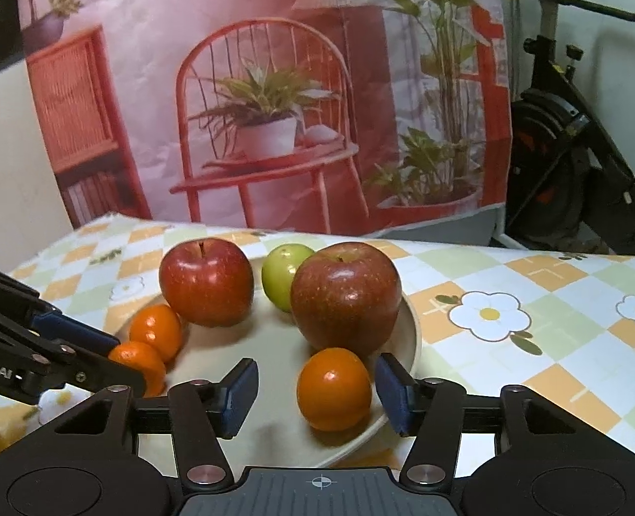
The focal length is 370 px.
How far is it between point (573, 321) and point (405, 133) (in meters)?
0.803

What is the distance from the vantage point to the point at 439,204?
3.379 ft

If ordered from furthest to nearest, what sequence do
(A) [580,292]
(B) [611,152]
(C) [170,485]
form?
1. (B) [611,152]
2. (A) [580,292]
3. (C) [170,485]

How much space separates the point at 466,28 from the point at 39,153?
1.309 m

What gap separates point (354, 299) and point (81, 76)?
82.5 centimetres

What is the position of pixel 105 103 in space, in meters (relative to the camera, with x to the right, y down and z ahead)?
(-0.468, -0.349, 0.680)

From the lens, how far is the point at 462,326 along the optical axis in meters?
0.221

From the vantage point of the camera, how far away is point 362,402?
151 mm

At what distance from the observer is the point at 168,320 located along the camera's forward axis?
0.223m

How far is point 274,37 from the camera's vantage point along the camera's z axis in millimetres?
731

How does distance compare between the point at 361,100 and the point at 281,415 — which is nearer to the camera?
the point at 281,415

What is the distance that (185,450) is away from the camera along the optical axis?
0.200 feet

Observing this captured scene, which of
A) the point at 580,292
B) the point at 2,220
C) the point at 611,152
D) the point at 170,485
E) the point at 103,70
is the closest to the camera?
the point at 170,485

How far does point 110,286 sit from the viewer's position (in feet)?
1.135

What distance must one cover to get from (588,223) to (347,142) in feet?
2.492

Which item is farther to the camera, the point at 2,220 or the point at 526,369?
the point at 2,220

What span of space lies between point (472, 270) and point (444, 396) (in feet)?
0.708

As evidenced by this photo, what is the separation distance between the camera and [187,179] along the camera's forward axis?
0.818m

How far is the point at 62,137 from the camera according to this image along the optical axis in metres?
0.675

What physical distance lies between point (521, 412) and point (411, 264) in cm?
23.6

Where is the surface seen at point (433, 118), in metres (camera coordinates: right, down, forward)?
(0.308, -0.376, 0.914)

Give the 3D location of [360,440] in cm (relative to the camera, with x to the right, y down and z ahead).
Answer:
(1.7, 7.0, 13.1)

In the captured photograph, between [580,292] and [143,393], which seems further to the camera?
[580,292]
